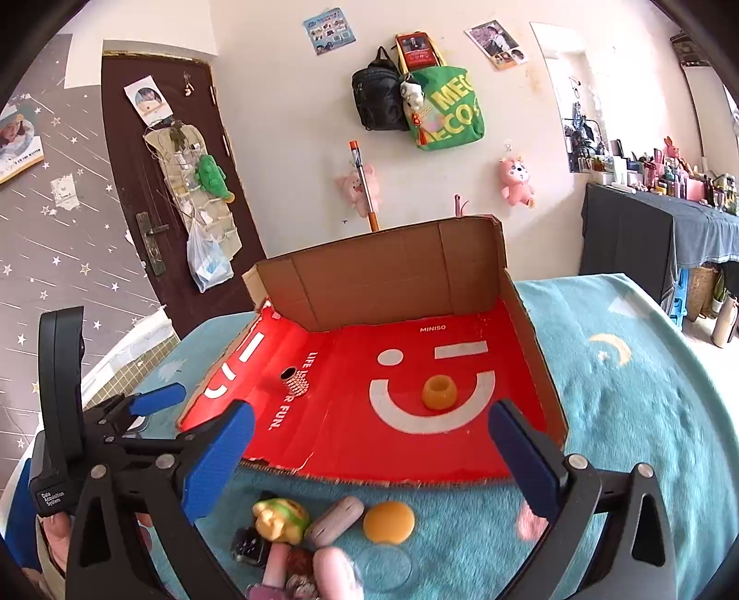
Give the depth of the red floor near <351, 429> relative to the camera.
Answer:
268 millimetres
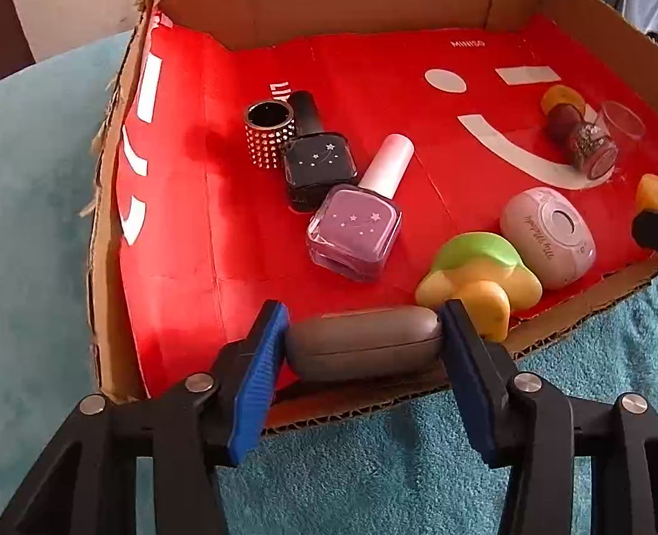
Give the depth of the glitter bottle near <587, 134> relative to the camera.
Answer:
180 millimetres
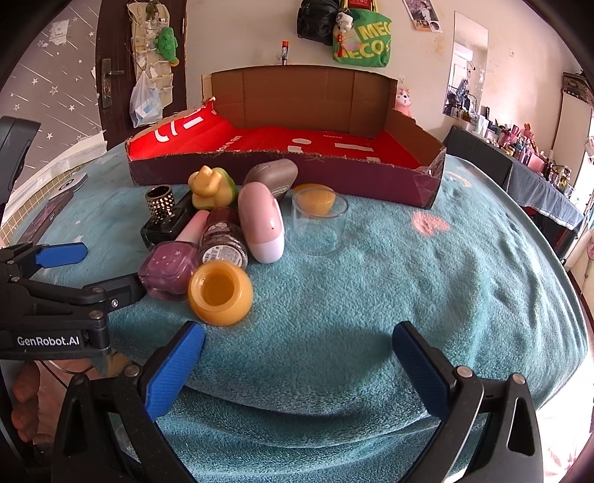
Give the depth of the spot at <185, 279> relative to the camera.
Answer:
118 millimetres
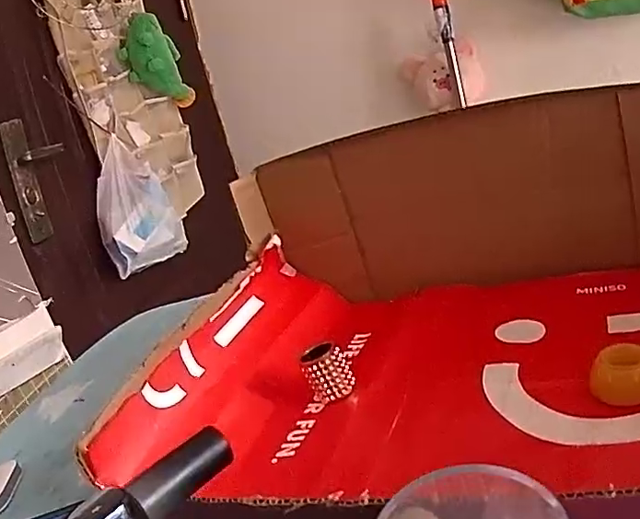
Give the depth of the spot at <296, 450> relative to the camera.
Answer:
299 millimetres
